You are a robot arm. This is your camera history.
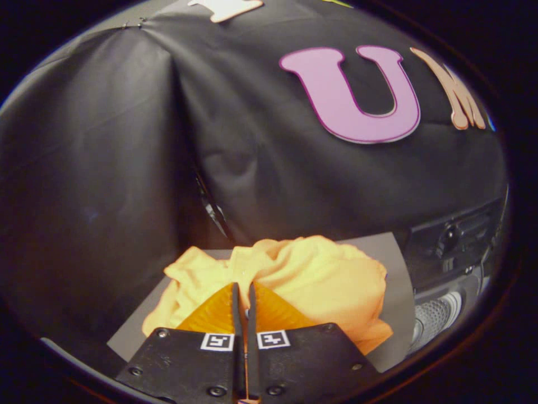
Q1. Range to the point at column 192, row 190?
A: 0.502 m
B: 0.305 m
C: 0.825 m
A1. A: 0.502 m

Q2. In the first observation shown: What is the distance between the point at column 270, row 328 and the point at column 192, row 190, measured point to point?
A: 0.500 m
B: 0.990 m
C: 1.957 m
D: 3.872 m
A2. A: 0.500 m

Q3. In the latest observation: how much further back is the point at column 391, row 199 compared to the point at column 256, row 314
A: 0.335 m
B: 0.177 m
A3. A: 0.335 m

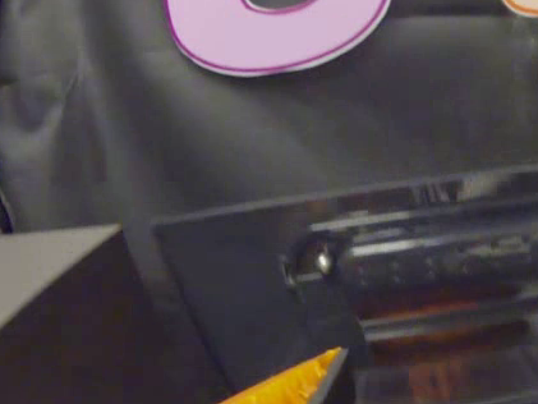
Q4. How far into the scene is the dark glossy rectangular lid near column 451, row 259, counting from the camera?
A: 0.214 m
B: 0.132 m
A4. A: 0.214 m

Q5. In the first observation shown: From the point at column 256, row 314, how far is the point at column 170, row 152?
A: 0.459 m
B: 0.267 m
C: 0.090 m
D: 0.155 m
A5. A: 0.459 m

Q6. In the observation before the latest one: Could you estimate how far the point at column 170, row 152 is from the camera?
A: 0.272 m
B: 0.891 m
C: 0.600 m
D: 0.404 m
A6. D: 0.404 m

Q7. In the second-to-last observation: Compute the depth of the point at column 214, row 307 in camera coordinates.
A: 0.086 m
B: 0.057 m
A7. A: 0.086 m

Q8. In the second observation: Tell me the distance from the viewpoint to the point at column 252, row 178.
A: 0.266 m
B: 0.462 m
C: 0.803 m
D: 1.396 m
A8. B: 0.462 m

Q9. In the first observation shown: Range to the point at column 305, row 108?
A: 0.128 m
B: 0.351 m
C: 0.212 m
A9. B: 0.351 m

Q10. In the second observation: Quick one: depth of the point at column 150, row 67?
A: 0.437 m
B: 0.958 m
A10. A: 0.437 m

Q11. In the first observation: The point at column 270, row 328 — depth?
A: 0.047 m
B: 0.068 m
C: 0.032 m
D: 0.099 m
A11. B: 0.068 m

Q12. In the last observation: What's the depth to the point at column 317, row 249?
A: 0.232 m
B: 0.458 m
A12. A: 0.232 m

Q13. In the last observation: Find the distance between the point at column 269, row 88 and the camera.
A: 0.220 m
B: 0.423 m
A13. B: 0.423 m

